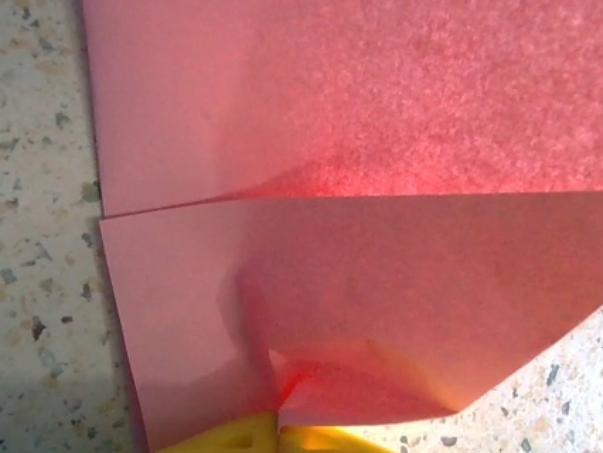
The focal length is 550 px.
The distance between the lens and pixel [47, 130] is 85 mm.
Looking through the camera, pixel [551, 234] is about 93 mm away.
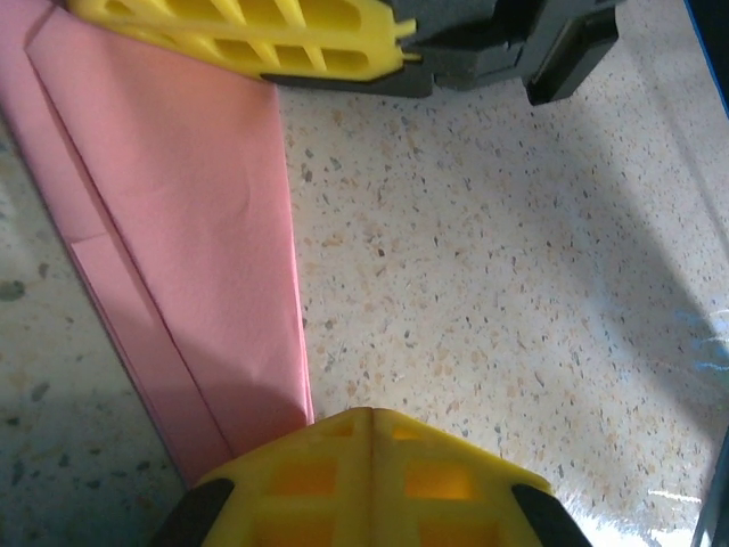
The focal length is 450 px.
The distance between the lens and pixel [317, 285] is 103 mm.
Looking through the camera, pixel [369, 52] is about 78 mm away.
